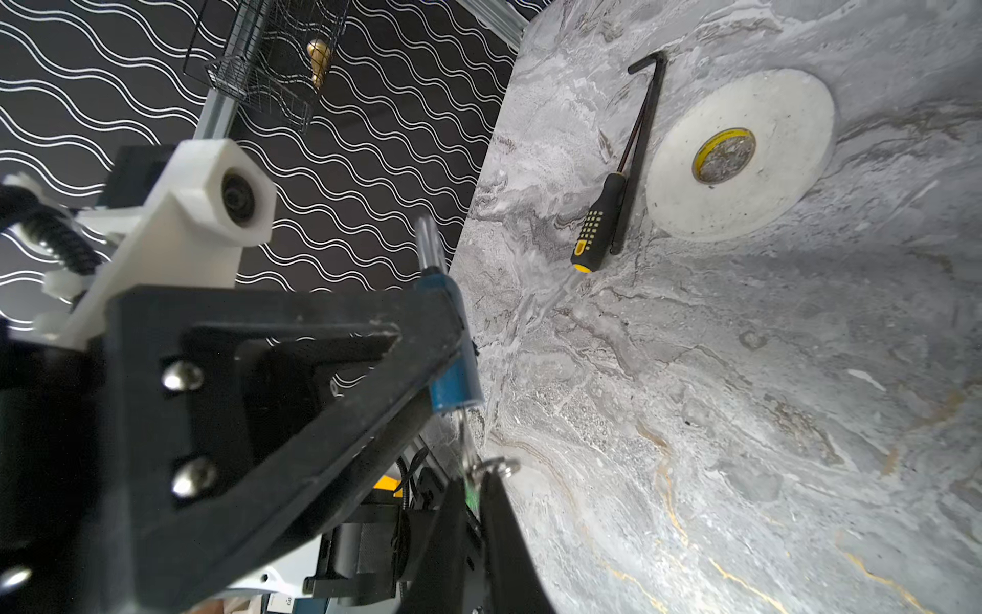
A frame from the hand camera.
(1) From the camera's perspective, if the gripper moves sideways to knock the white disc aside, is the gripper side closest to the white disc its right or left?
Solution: Right
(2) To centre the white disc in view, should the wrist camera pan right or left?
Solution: Right
